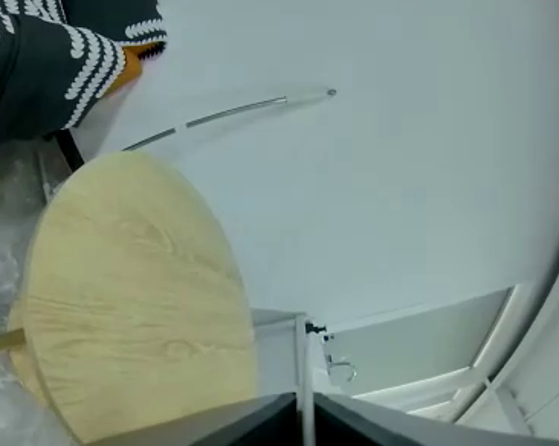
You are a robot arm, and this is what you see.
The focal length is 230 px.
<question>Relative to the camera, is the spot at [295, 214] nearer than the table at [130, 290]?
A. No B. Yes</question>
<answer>A</answer>
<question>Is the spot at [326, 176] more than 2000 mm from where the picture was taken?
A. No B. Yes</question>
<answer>A</answer>
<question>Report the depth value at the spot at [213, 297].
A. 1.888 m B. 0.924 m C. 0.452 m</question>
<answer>C</answer>
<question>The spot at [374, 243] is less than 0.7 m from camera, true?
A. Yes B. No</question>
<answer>B</answer>
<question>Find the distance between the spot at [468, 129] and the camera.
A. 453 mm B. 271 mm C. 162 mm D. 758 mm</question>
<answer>D</answer>
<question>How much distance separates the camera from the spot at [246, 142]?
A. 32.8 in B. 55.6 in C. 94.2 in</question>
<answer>A</answer>
